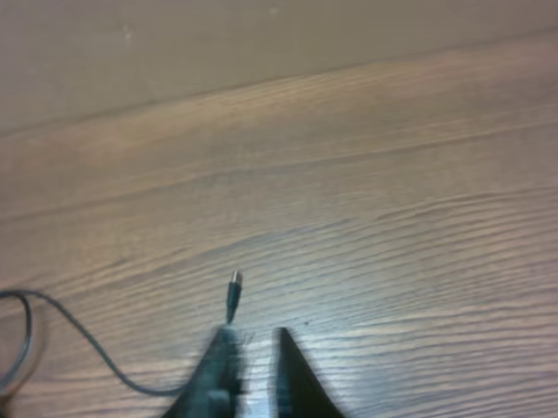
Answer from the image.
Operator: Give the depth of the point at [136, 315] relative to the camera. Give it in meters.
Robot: 0.403 meters.
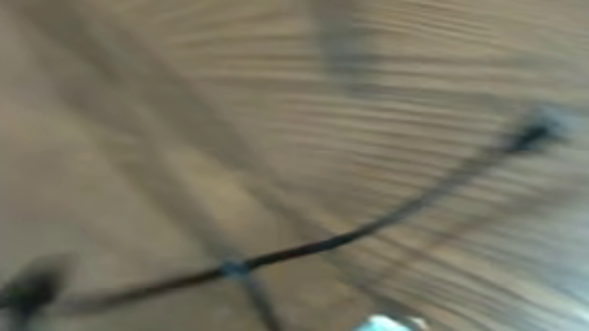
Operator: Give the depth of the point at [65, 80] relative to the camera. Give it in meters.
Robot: 0.586 meters.
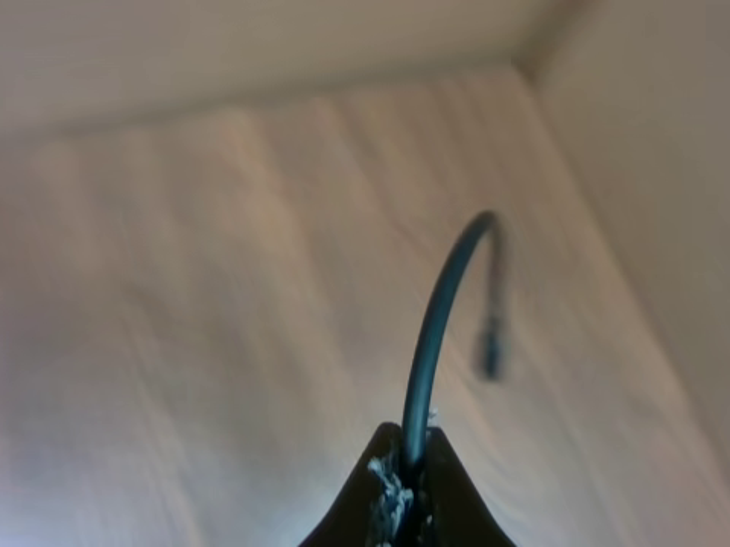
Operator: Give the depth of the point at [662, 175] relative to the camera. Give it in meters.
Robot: 0.521 meters.
